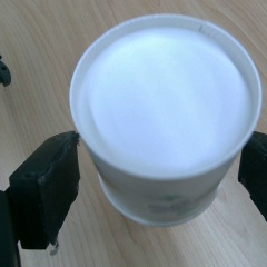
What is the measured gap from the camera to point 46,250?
22.9 centimetres

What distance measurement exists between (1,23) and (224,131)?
1.215 ft

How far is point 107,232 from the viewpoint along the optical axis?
0.230 meters

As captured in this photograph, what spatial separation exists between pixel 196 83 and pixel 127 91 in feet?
0.092

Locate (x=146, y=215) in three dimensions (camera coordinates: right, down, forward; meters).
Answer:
(0.007, 0.041, 0.122)

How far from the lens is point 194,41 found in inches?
4.01

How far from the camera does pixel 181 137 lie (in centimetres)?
9.0

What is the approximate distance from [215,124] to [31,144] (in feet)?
0.761

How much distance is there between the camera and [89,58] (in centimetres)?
10.0

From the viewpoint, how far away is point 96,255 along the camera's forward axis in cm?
22.4

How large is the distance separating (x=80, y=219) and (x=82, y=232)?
0.038 feet

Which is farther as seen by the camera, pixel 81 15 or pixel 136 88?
pixel 81 15

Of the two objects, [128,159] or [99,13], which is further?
[99,13]

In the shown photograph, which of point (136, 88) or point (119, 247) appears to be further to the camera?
point (119, 247)

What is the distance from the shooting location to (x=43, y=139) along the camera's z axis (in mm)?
270

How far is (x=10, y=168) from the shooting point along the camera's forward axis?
0.262 metres

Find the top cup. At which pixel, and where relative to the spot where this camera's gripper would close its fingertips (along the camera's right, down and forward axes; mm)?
(166, 105), offset (1, -18, -17)

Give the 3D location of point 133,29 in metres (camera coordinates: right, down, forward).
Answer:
(0.000, -0.045, 0.104)
